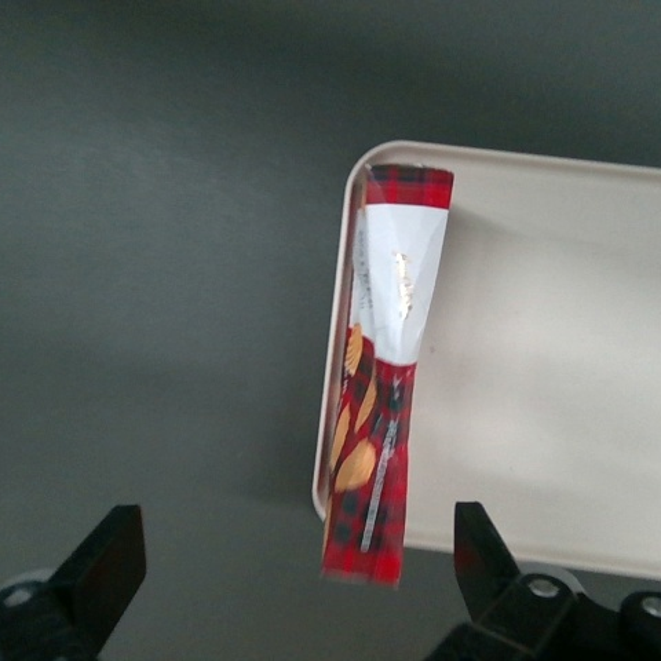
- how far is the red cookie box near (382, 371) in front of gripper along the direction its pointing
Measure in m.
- 0.098 metres.
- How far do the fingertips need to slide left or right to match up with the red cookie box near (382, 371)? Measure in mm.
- Right by 35 millimetres.
